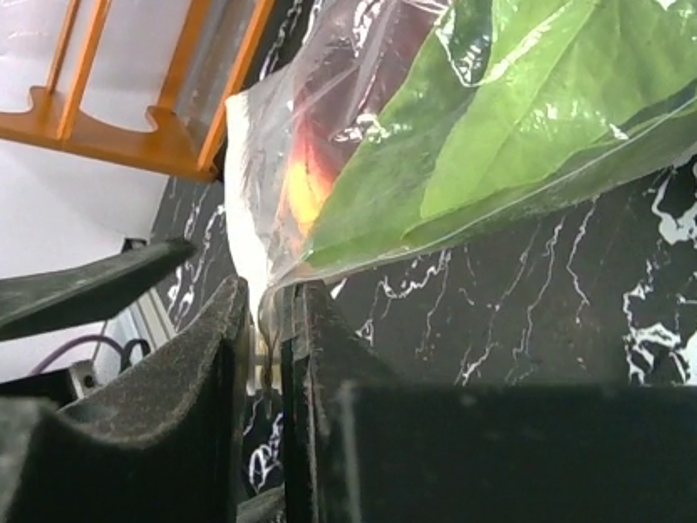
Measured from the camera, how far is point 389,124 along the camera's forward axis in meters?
0.165

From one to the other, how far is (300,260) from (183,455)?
0.093 meters

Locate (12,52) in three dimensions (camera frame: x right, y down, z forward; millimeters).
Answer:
(-354, -219, 656)

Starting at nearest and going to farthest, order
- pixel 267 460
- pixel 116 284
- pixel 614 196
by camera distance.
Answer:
pixel 116 284 → pixel 614 196 → pixel 267 460

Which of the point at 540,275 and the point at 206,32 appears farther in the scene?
the point at 206,32

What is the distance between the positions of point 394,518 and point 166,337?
0.706 metres

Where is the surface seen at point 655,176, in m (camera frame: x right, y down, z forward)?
(0.132, -0.037, 0.290)

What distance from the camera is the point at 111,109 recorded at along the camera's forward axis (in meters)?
0.738

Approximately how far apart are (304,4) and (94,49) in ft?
0.601

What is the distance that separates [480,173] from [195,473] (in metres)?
0.110

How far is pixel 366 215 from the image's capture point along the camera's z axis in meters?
0.155

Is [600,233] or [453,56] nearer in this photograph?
[453,56]

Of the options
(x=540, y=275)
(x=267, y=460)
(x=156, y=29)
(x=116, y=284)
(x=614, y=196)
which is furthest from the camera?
(x=156, y=29)

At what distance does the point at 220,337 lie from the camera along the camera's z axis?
102mm

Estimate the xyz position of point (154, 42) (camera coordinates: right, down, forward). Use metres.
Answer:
(-0.221, -0.250, 0.725)

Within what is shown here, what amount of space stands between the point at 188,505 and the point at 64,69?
682 mm

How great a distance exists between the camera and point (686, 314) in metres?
0.273

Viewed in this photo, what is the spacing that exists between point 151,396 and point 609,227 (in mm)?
267

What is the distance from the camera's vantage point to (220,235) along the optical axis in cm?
63.0

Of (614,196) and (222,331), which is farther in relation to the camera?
(614,196)

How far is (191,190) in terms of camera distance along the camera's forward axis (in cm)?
70.4

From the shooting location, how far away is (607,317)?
0.984 feet

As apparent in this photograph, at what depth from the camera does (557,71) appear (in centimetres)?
15.4
